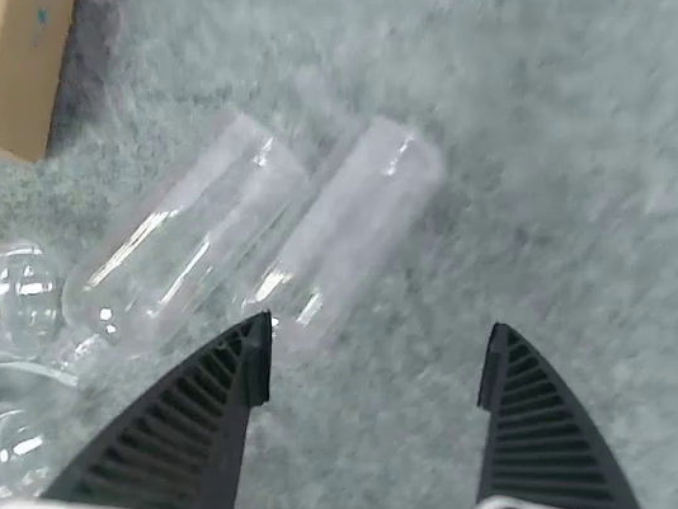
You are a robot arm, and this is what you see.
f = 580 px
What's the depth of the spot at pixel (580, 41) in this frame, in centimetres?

25 centimetres.

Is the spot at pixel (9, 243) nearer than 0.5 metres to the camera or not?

Yes.

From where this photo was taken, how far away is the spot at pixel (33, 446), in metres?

0.22 metres.

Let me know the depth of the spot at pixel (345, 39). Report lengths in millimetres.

232 millimetres.

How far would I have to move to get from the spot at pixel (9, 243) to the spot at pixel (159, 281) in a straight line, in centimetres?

6 centimetres.

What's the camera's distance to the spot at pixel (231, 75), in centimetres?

23 centimetres.

